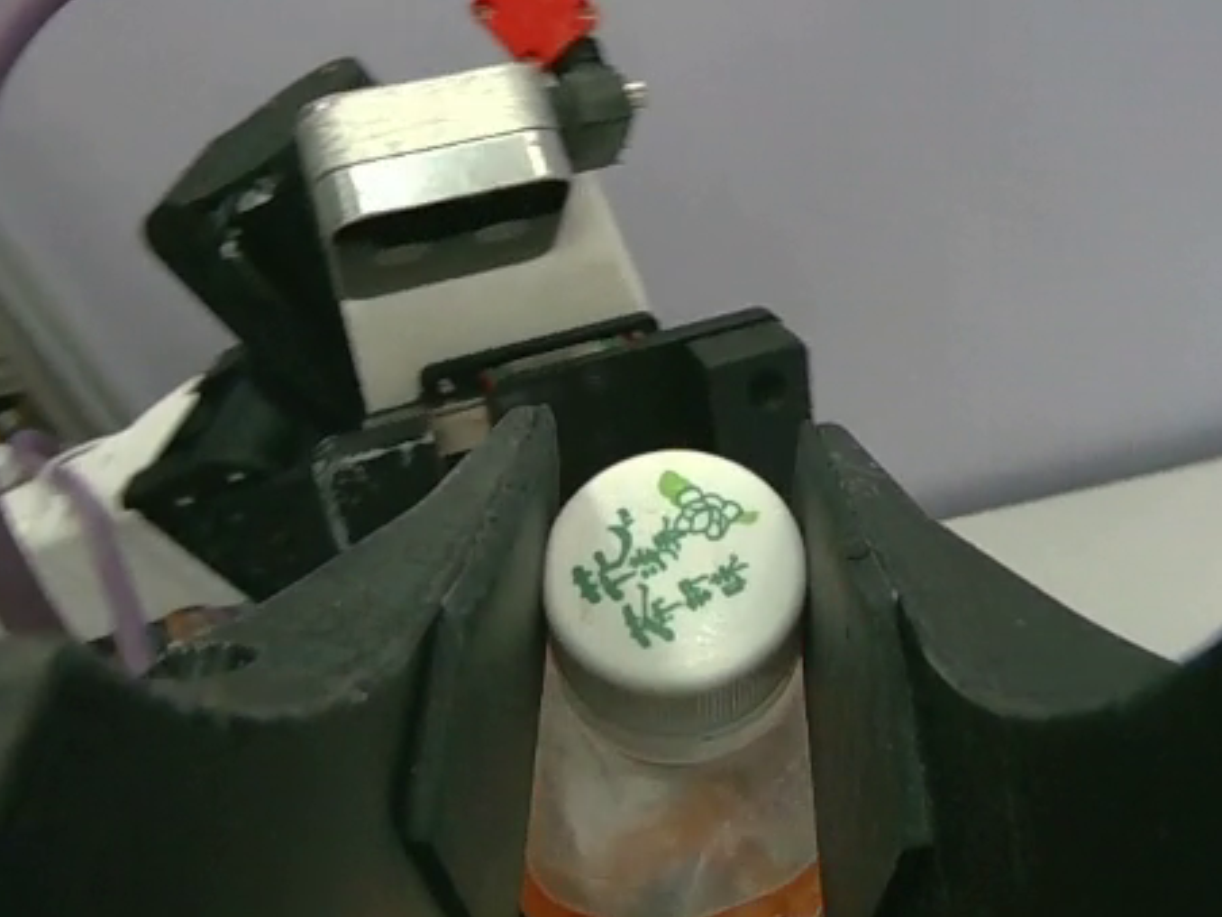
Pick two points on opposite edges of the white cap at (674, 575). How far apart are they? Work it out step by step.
Actual span ≈ 3.4 cm
Edge pixels: (674, 450), (674, 758)
Span in the image = 758 - 450 = 308 px
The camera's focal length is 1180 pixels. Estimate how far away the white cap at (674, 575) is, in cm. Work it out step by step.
Distance from the camera = focal length * actual span / span in the image = 1180 * 3.4 / 308 = 13.0 cm
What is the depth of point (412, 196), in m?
0.190
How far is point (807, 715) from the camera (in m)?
0.135
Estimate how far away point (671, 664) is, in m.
0.121
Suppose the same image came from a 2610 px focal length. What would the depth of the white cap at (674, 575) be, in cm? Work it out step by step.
Distance from the camera = focal length * actual span / span in the image = 2610 * 3.4 / 308 = 28.8 cm
